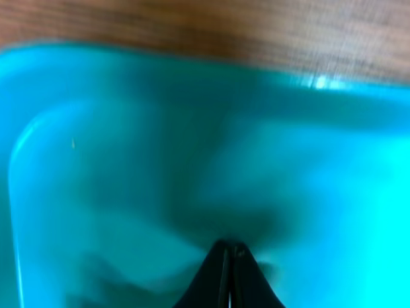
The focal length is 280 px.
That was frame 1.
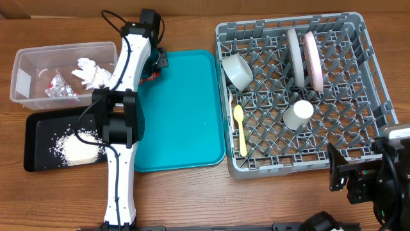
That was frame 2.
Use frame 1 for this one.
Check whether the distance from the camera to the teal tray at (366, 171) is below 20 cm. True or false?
true
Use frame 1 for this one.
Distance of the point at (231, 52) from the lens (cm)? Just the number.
7.8
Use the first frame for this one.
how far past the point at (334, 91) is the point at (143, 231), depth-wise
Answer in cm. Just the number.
2.4
